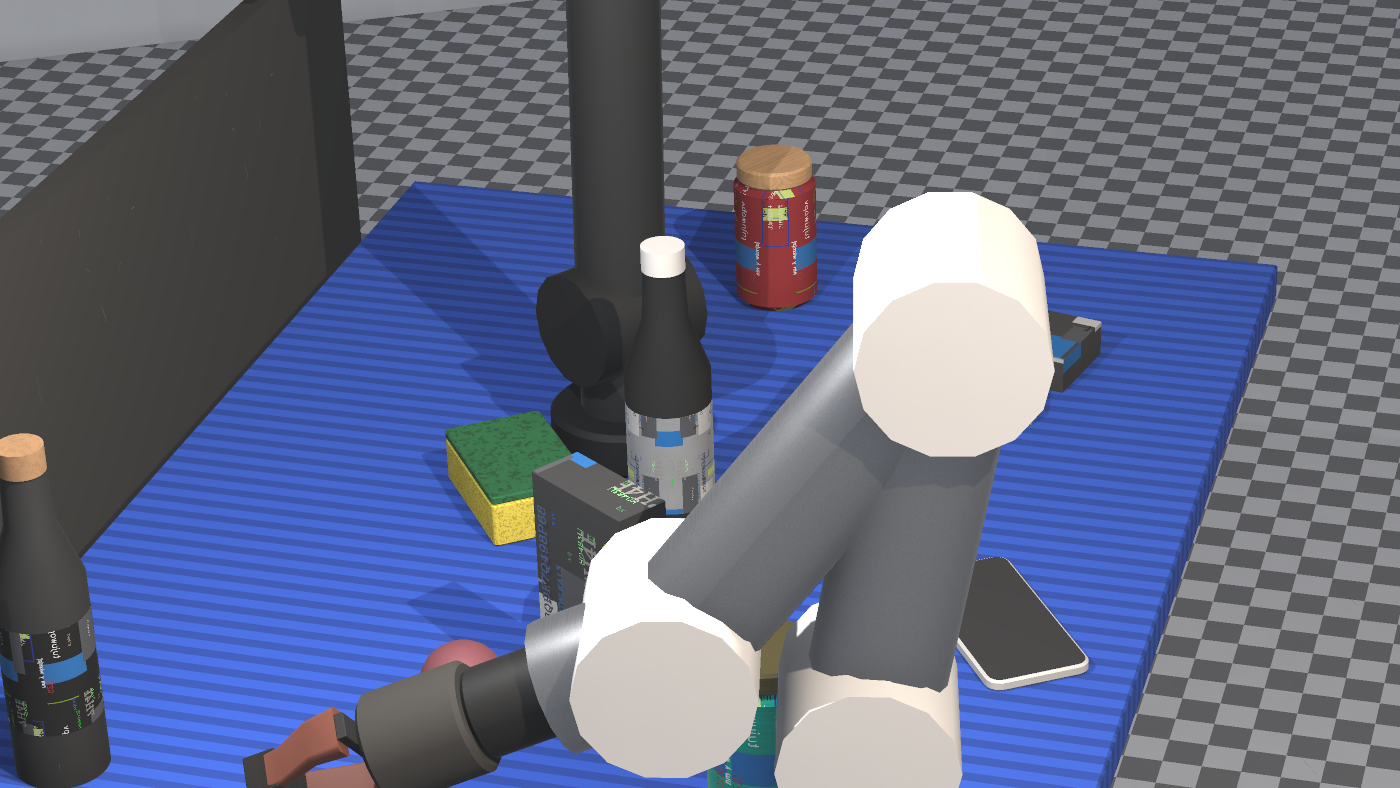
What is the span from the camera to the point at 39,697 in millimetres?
2122

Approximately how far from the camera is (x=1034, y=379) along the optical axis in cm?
175.4

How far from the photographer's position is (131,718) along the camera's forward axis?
87.56 inches

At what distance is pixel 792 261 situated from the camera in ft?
8.841

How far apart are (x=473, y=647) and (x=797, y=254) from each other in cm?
62.0

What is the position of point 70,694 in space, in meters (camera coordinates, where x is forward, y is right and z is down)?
(2.126, -0.391, 0.187)

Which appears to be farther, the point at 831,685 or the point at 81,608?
the point at 81,608

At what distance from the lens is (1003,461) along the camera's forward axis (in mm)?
2491

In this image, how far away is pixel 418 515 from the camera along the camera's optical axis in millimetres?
2447

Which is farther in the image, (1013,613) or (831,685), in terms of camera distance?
(1013,613)

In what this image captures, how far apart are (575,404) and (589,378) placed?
63 millimetres

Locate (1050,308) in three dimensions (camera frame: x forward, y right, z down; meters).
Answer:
(2.708, 0.278, -0.068)

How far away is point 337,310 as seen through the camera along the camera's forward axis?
2745 mm

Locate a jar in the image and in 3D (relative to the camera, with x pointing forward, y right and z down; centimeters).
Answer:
(775,227), at (267.8, 5.9, -13.0)

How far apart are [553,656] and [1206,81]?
3784 mm

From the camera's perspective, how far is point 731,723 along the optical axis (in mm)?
1860

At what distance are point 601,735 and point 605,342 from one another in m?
0.602

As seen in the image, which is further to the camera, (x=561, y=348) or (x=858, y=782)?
(x=561, y=348)
